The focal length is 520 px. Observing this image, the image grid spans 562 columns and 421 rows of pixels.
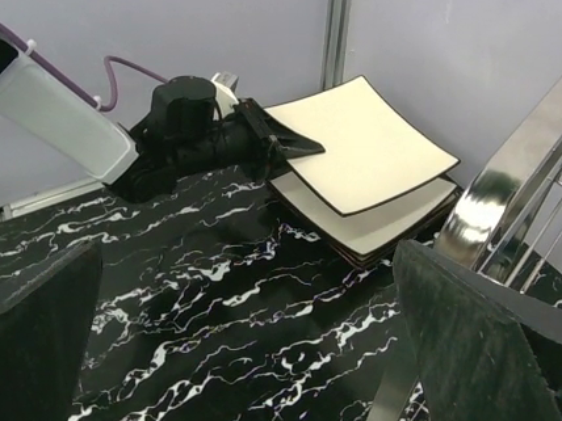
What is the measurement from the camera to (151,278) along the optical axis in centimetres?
69.4

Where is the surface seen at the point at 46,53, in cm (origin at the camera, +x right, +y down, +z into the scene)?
(-33.8, -22.7, 71.2)

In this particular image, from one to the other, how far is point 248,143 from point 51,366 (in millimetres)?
546

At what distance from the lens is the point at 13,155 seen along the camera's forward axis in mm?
799

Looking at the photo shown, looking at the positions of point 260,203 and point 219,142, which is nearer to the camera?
point 219,142

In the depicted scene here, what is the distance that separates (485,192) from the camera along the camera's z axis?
0.771ft

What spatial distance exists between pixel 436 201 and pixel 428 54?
227mm

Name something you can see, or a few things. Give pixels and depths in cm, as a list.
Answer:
- cream plate [359,144]: 71.7 cm

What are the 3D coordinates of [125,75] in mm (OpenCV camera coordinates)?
(-249, -216, 799)

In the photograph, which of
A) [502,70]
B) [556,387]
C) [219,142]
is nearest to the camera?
[556,387]

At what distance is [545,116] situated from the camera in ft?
0.887

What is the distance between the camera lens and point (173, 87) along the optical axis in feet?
1.829

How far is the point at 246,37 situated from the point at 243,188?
0.867 ft

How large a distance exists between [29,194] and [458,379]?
88.6 centimetres

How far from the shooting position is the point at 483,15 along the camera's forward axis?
668 mm

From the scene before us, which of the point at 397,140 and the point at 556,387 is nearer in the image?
the point at 556,387

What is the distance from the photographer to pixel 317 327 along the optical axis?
0.655m

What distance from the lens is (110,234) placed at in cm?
74.6
